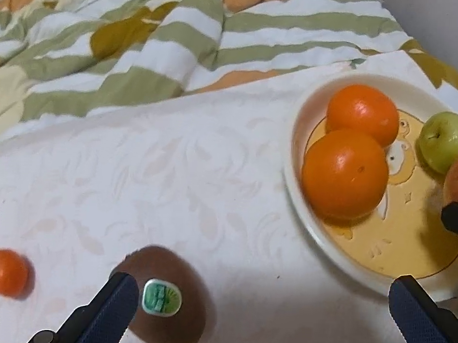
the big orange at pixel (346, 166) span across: 5.5 cm
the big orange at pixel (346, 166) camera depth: 17.1 cm
